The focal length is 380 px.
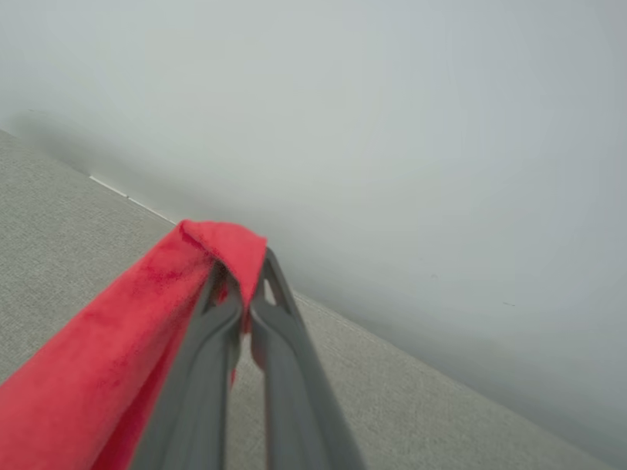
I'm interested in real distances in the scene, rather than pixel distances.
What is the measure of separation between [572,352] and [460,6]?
343 millimetres

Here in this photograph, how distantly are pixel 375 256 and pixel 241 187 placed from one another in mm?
175

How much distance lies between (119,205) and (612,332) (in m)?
0.476

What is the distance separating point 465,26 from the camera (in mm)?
269

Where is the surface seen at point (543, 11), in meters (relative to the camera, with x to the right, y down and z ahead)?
(0.139, -0.136, 0.250)

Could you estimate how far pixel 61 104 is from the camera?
489mm

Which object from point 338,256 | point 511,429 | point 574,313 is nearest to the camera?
point 511,429

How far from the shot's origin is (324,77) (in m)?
0.325

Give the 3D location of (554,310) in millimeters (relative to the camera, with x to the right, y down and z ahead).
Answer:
(221, 70, 389)

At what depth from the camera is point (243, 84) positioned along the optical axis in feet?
1.174

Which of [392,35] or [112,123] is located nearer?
[392,35]

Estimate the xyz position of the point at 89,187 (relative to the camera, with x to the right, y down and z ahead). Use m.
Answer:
(-0.232, -0.050, 0.358)

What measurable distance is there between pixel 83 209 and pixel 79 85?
8.84 inches

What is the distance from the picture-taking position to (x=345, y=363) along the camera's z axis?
30.0 cm

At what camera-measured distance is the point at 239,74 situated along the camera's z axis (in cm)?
35.2

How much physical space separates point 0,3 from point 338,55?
1.494 feet

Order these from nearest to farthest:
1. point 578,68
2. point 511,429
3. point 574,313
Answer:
point 578,68, point 511,429, point 574,313

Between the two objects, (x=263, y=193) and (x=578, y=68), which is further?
(x=263, y=193)

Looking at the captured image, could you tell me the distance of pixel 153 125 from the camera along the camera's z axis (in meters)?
0.440

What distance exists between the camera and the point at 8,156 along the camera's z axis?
359mm

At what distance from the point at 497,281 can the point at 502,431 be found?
0.466 feet

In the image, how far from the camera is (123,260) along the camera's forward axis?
30.7 centimetres
